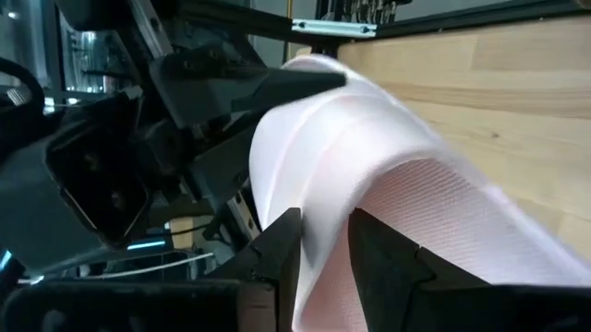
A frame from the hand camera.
- What move in the plane normal to the approach direction makes the tool tip face the pink slide at (323, 249) head-on? No need to be exact.
- 2 millimeters to the left and 1 millimeter down, then it's aligned.
